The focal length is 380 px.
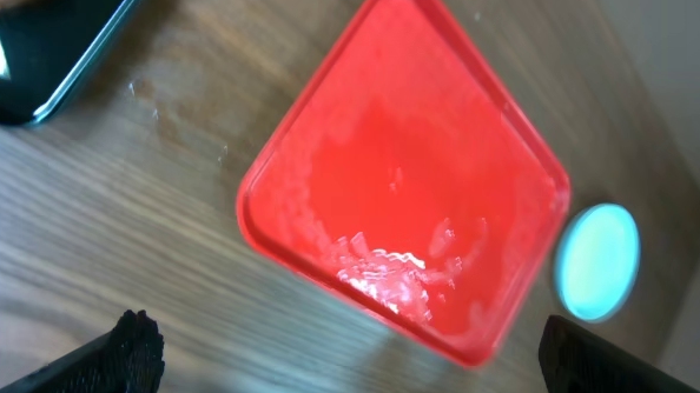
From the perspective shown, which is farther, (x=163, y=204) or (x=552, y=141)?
(x=552, y=141)

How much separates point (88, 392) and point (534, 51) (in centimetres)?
53.9

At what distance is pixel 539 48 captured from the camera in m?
0.479

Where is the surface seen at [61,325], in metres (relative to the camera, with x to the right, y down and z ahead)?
(-0.208, 0.093, 0.272)

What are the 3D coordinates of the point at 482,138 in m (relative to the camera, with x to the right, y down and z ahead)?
(0.156, -0.068, 0.450)

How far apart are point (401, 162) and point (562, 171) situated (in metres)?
0.262

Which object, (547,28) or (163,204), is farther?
(547,28)

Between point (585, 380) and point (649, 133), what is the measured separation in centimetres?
75.0

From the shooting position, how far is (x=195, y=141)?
30.0cm

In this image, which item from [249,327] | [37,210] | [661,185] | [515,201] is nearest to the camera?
[37,210]

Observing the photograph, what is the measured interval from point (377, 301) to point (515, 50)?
339 millimetres

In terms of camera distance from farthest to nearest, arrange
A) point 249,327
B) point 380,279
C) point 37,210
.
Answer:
1. point 380,279
2. point 249,327
3. point 37,210

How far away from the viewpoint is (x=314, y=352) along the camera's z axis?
38.0 cm

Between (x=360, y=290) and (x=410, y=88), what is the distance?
21.3 centimetres

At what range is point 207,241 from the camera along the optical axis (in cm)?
31.5

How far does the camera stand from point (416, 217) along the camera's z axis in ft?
1.373

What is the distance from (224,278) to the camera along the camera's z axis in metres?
0.326

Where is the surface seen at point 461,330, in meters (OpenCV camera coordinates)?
(0.142, 0.170, 0.482)

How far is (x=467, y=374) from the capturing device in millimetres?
501

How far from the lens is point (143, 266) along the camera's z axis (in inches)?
11.56

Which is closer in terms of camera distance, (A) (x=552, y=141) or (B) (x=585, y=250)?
(A) (x=552, y=141)

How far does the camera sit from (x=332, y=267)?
375 mm

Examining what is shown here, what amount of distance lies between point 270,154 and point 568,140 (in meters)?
0.433
